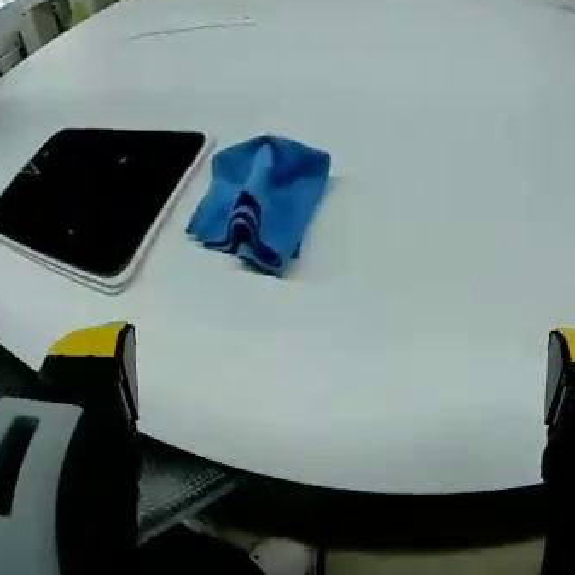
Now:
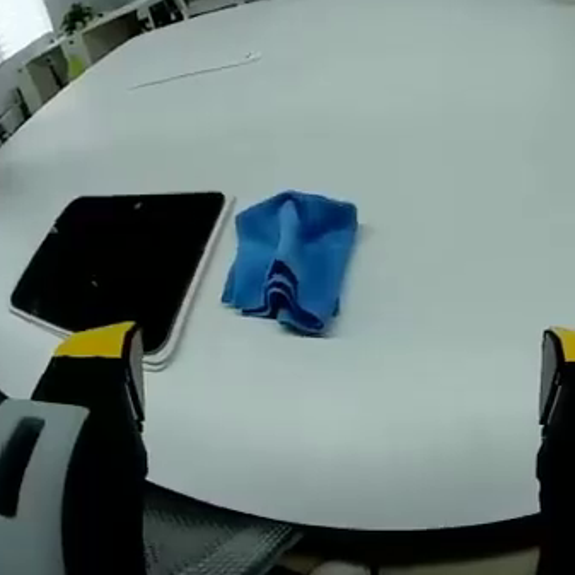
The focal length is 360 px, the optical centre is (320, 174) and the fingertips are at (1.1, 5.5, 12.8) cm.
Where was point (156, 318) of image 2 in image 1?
[119, 246]
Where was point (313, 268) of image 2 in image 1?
[279, 211]
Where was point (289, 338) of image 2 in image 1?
[247, 275]
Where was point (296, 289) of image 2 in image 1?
[259, 220]
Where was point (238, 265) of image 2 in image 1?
[207, 200]
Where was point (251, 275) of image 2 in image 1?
[218, 210]
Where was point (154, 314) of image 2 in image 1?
[118, 243]
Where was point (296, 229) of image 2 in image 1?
[269, 171]
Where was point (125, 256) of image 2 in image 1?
[100, 186]
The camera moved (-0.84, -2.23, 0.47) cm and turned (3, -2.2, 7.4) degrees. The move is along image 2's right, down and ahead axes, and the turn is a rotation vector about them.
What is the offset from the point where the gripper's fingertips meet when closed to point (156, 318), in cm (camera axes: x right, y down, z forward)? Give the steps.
Match in image 1: (119, 246)
Lens distortion: too large to triangulate
Depth: about 21.3 cm
Right of the camera: about -11.2 cm
Down from the camera: about 9.8 cm
From the fingertips = (right, down, depth) - fingertips = (-11.2, 9.8, 21.3) - (1.1, 5.5, 12.8) = (-12.3, 4.3, 8.5) cm
Between the fingers? no
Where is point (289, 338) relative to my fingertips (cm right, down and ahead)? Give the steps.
Match in image 1: (247, 275)
Lens distortion: too large to triangulate
Depth: about 19.6 cm
Right of the camera: about -1.9 cm
Down from the camera: about 9.7 cm
From the fingertips = (right, down, depth) - fingertips = (-1.9, 9.7, 19.6) - (1.1, 5.5, 12.8) = (-3.0, 4.2, 6.8) cm
Between the fingers? no
